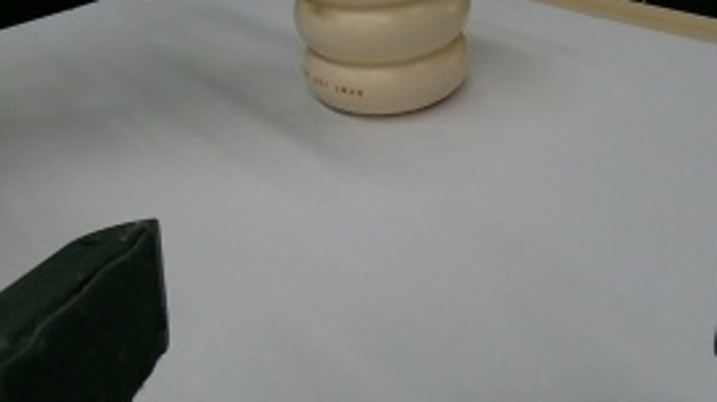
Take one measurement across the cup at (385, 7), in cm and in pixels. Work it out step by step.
Actual size: about 9.7 cm
Endpoints: (295, 7), (469, 7)
Size in pixels = 469 - 295 = 174 px
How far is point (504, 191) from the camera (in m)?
0.272
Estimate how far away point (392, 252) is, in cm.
24.6
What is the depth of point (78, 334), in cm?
6.7
